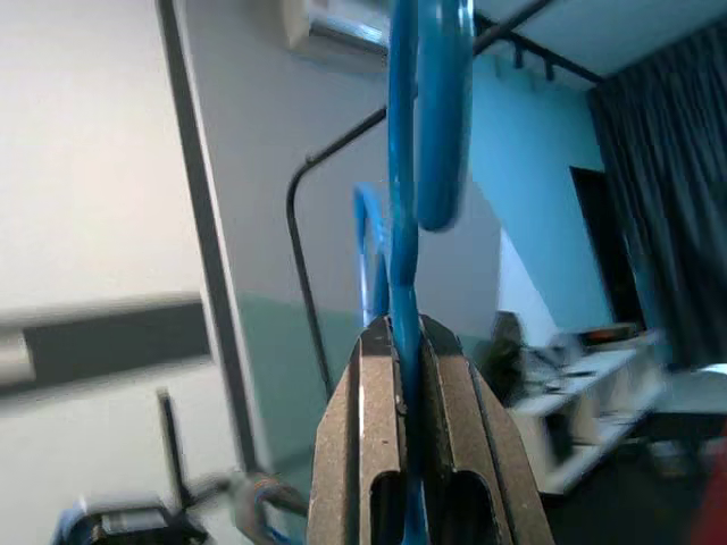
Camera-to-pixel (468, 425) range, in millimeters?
Pixel (468, 425) has a depth from the camera of 72 mm.
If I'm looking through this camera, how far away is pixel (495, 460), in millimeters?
In camera coordinates, pixel (495, 460) has a depth of 68 mm.
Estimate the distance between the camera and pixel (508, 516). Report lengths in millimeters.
The depth at pixel (508, 516) is 64 mm.
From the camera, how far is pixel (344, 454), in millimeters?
Pixel (344, 454) has a depth from the camera of 69 mm.
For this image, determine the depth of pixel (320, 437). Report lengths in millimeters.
From where the picture was taken, pixel (320, 437) is about 73 mm away.
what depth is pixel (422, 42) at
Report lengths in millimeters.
From the lens, pixel (422, 42) is about 71 mm away.
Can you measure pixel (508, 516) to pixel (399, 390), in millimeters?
The distance from pixel (508, 516) to pixel (399, 390) is 24 mm.
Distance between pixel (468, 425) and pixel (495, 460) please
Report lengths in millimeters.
The actual distance between pixel (468, 425) and pixel (495, 460) is close to 6 mm.
